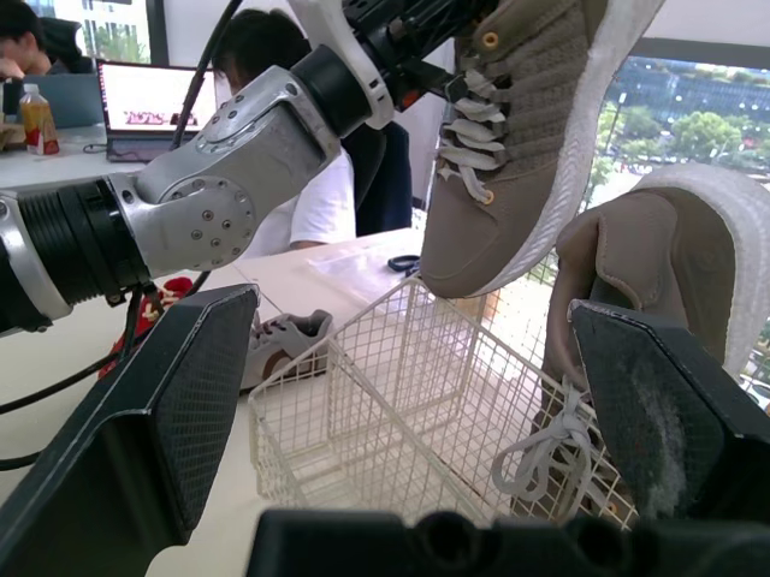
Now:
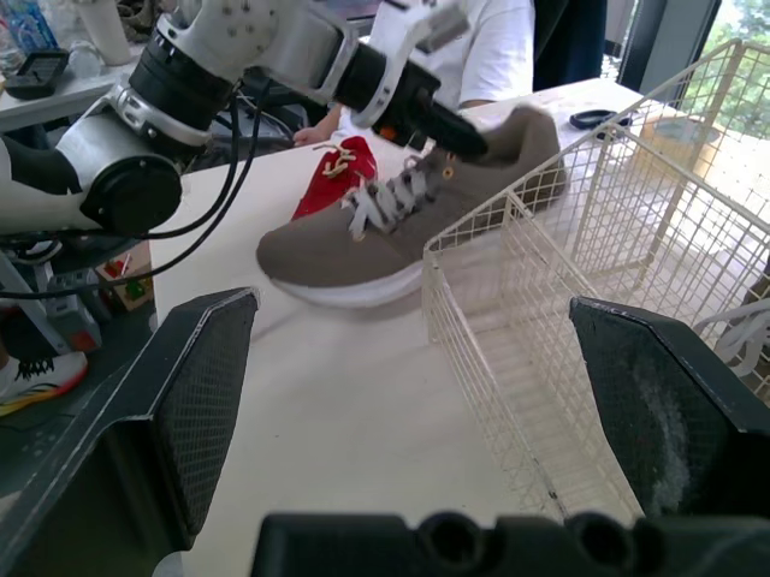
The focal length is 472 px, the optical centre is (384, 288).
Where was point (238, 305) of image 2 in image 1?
on the gripper
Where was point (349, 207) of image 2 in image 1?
hidden
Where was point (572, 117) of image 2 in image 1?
[389, 260]
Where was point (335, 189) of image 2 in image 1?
hidden
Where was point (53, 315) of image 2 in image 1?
out of view
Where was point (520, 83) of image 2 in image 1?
[344, 228]
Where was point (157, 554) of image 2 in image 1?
on the gripper
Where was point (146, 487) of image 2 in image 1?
on the gripper
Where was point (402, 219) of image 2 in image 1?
hidden
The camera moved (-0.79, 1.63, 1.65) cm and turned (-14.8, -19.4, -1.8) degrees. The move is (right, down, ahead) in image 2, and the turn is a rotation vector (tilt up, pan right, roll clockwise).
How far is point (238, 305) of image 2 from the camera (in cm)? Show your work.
Same point in image 1: it moves with the camera, so can't triangulate
Depth ≈ 9.3 cm
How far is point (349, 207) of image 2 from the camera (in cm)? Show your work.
Same point in image 1: hidden, so can't triangulate
Depth ≈ 39.1 cm
